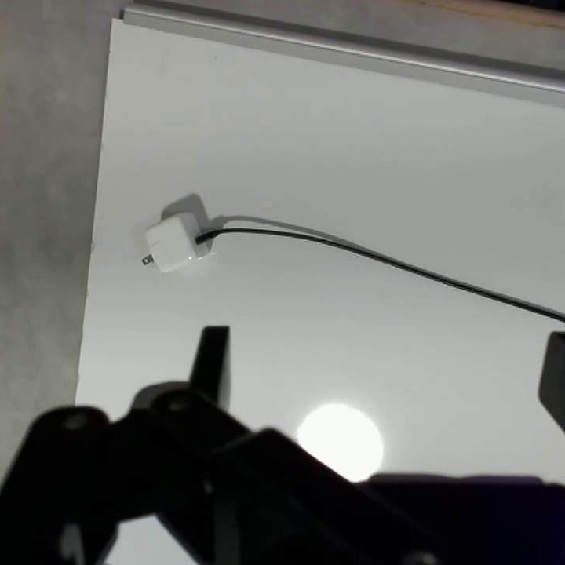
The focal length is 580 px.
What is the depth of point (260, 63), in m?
0.485
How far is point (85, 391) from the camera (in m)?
0.644
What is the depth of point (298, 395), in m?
0.542
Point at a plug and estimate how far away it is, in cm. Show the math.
Pixel: (171, 236)
Endpoints: (149, 253), (200, 231)
Size in the image = sqrt((200 - 149)**2 + (253 - 231)**2) = 56 px
Physical size ~ 5.3 cm
Distance from the camera = focal length * physical size / size in the image = 580 * 5.3 / 56 = 54.9 cm
